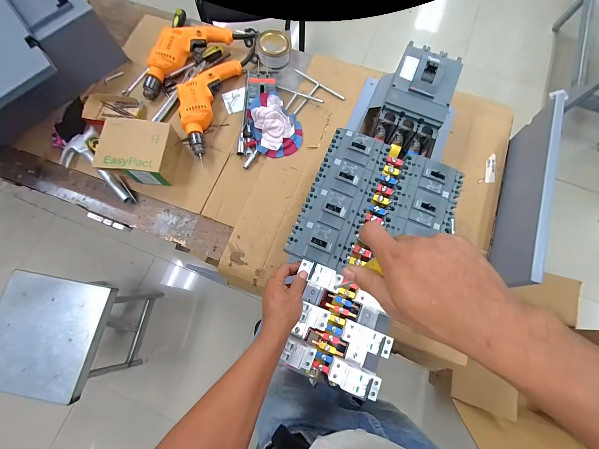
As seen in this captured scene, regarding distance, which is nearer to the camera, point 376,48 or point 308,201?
point 308,201

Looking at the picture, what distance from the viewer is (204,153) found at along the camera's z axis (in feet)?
2.304

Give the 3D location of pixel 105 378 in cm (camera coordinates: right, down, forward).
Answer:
(-98.4, 78.1, 130.7)

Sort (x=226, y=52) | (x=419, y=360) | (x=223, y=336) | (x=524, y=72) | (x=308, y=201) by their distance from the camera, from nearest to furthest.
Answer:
(x=308, y=201)
(x=419, y=360)
(x=226, y=52)
(x=223, y=336)
(x=524, y=72)

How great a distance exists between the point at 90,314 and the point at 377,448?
98.5cm

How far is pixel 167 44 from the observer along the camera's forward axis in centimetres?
74.4

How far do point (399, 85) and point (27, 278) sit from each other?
1293 millimetres

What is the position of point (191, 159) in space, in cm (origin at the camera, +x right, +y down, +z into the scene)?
(-30.4, -18.3, 72.3)

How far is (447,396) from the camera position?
102.6 centimetres

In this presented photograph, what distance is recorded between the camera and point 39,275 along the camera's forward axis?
904 mm

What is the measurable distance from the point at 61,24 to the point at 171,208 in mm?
555

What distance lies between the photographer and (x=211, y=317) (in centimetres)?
117.9

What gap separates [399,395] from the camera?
1176 mm

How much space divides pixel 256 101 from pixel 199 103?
159mm

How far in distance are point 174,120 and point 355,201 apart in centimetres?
60.0

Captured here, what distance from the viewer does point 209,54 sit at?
0.787 m

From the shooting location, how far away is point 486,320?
186 mm

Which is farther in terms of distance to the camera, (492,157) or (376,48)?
(376,48)

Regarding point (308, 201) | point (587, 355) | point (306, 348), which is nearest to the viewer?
point (587, 355)

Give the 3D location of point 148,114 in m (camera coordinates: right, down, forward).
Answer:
(-0.448, -0.326, 0.763)

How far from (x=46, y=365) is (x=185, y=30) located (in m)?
1.166

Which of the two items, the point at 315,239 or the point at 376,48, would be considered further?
the point at 376,48

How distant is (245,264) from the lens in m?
0.649
